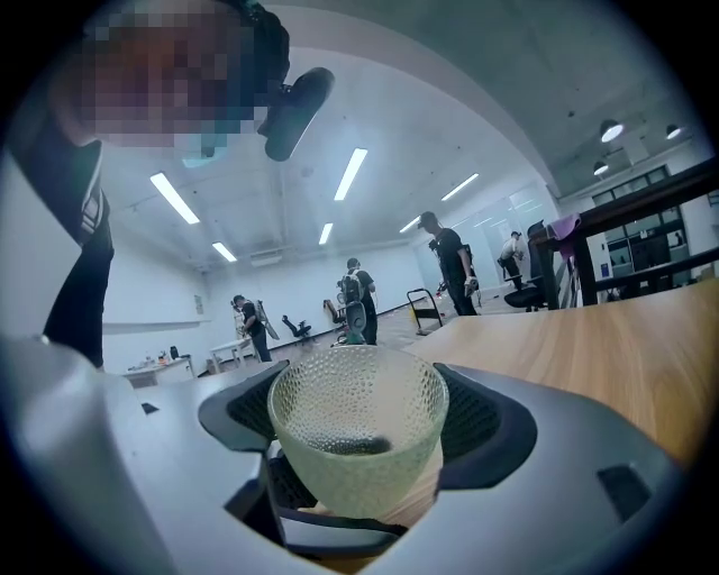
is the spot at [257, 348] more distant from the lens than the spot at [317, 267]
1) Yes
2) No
2) No
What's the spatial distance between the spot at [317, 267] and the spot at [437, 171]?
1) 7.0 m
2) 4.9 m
2) 4.9 m
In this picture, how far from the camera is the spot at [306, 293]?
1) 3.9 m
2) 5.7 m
2) 5.7 m
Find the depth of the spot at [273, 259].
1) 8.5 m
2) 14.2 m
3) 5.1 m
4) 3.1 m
3) 5.1 m
